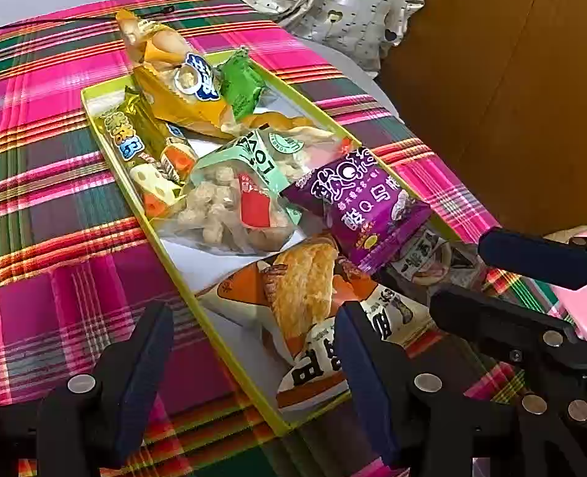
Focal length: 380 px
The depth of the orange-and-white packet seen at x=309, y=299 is 15 cm.
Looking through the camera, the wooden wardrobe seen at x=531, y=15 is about 63 cm away.
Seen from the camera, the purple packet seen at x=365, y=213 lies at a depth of 19 cm.
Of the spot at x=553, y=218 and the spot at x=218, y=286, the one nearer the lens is the spot at x=218, y=286.
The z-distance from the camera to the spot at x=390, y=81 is 107 cm.
